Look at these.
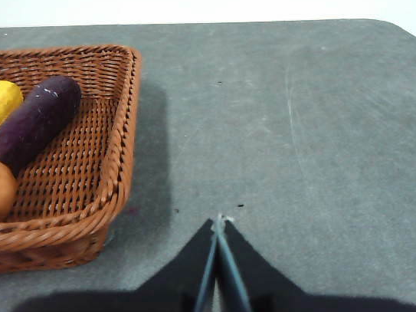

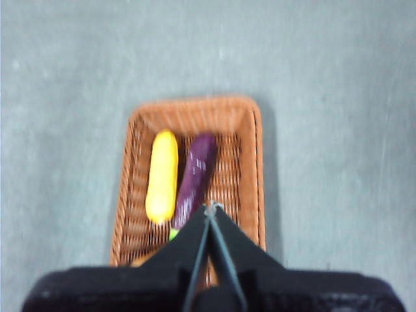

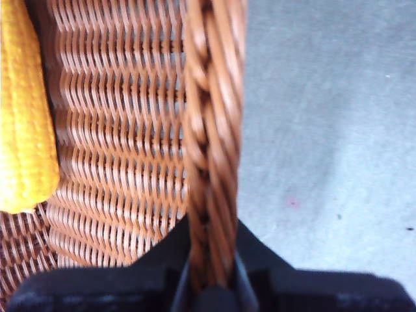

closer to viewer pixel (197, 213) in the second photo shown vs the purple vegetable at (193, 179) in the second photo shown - pixel (197, 213) in the second photo shown
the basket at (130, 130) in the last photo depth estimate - 18 centimetres
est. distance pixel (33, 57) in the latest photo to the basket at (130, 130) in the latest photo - 8 centimetres
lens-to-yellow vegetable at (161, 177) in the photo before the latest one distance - 41 centimetres
